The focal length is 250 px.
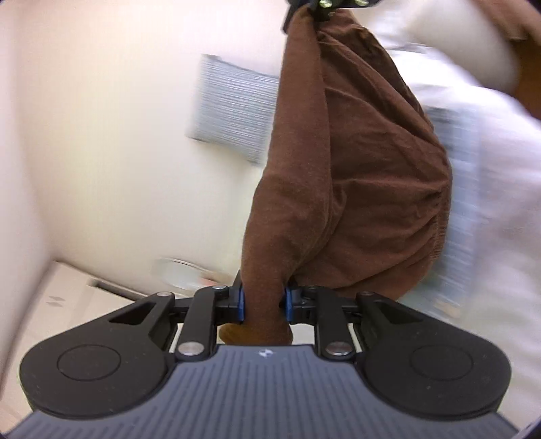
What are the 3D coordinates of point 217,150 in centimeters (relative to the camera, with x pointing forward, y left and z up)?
(122.2, 23.9, 33.8)

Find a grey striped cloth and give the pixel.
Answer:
(233, 108)

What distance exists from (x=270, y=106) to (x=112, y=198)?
1.225m

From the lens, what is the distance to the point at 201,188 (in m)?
1.382

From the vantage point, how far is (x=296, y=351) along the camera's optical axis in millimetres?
64

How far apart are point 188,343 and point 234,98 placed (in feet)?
3.344

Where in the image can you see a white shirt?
(500,168)

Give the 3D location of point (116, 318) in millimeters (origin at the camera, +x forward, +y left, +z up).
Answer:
(74, 54, -36)

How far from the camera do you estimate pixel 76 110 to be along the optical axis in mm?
1073

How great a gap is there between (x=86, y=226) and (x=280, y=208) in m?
2.097

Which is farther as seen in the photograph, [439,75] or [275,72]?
[275,72]

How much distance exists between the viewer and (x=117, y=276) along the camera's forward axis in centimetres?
201.7

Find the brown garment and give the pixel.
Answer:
(351,162)

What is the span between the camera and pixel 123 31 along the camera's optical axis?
83.1 cm

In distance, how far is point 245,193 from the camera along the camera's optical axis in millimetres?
1218

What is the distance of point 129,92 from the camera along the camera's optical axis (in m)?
1.036

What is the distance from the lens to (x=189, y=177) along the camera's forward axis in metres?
1.342

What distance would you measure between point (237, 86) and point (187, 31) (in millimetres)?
395

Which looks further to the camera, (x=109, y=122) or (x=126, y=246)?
(x=126, y=246)

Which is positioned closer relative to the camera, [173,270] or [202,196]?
[202,196]
